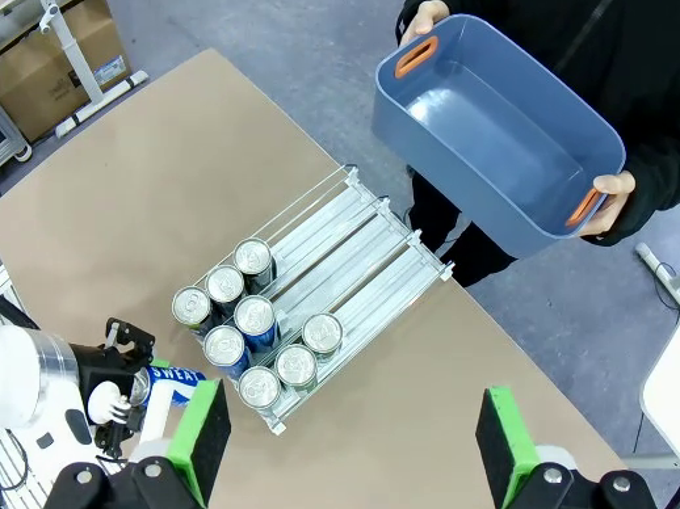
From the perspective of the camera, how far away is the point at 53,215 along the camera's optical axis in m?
0.760

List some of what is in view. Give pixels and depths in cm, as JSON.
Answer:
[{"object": "blue bin", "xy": [498, 134], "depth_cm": 59.8}]

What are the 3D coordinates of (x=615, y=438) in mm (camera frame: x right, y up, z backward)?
(1095, -729, -1556)

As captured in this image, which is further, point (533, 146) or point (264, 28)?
point (264, 28)

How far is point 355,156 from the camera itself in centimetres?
189.1

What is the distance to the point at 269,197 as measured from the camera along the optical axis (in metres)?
0.798

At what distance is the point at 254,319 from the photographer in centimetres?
57.8

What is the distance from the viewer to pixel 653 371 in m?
0.735

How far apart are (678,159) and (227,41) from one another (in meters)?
2.006

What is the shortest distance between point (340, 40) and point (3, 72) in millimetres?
1531

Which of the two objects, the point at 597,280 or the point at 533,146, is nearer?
the point at 533,146

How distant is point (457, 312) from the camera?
0.746 m

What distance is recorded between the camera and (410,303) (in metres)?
0.744

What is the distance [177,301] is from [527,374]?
55.0cm

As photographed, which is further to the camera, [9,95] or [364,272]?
[9,95]

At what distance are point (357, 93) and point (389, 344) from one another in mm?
1531

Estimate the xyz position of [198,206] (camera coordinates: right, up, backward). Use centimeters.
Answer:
(-24.2, 8.3, -78.4)

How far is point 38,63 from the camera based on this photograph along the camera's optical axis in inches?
59.98
